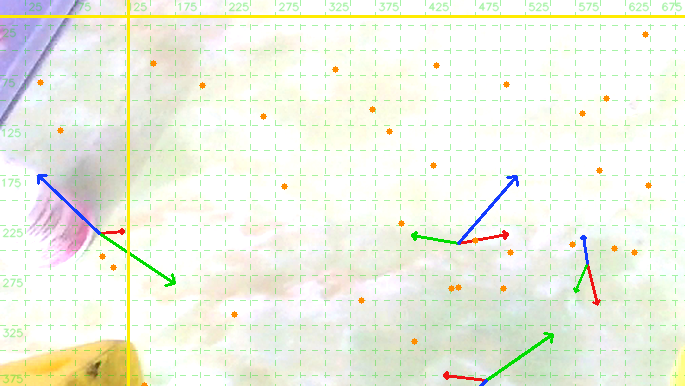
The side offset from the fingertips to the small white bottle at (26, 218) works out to 5.1 in to the left.
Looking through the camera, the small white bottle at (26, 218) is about 7.0 in away.
